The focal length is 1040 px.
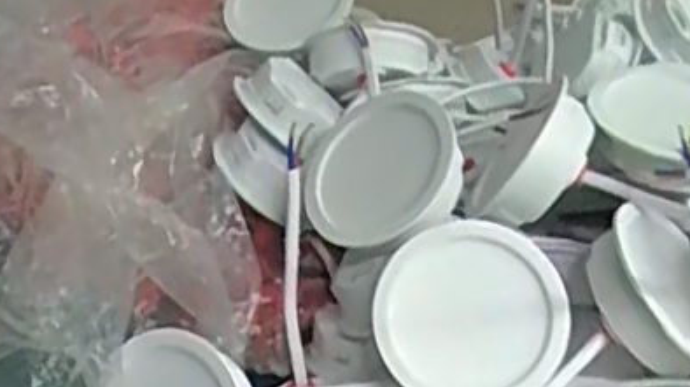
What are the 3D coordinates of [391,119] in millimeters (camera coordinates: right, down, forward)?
(20, -31, 444)

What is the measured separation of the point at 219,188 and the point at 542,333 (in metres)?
0.164

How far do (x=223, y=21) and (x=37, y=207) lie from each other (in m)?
0.157

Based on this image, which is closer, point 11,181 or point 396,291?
point 396,291

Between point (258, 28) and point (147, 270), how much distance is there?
0.553ft

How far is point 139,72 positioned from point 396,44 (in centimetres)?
12.7

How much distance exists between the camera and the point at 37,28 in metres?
0.415

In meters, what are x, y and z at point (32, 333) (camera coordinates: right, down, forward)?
(-0.122, 0.055, 0.399)

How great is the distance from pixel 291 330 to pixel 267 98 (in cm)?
11.8

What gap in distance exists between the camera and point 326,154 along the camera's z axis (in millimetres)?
448

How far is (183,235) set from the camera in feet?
1.347

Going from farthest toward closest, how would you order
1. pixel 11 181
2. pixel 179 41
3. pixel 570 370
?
pixel 179 41
pixel 11 181
pixel 570 370

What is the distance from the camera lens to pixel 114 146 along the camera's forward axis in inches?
17.73

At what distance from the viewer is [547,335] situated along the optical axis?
0.392m

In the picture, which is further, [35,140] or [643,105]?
[643,105]

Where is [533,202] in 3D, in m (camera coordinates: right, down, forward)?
(0.076, 0.003, 0.425)

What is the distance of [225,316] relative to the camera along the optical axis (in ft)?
1.373

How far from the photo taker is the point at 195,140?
503 mm

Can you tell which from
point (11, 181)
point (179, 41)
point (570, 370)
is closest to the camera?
point (570, 370)

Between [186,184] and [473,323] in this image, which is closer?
[473,323]

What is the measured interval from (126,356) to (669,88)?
0.856 feet

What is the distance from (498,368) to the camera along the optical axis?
0.397 meters

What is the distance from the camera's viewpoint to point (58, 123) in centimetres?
40.9
